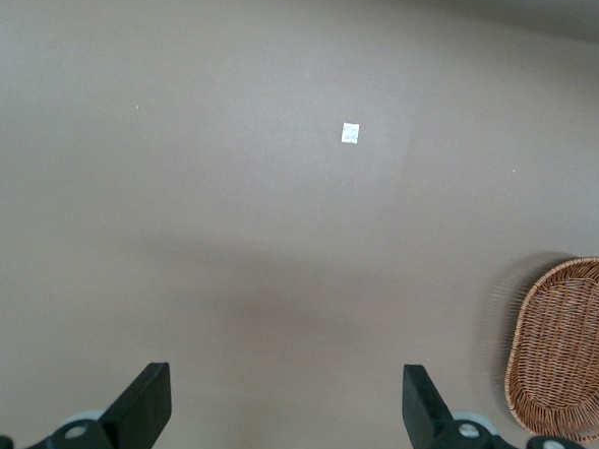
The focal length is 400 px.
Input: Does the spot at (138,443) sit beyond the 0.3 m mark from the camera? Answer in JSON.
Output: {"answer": false}
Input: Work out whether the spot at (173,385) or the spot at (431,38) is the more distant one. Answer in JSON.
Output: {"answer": "spot at (173,385)"}
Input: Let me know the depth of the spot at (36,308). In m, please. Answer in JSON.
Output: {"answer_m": 0.618}
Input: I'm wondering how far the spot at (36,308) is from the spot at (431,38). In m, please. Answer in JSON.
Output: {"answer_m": 0.721}
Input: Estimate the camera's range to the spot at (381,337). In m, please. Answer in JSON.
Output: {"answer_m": 0.625}
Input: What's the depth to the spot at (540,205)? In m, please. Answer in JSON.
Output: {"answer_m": 0.596}
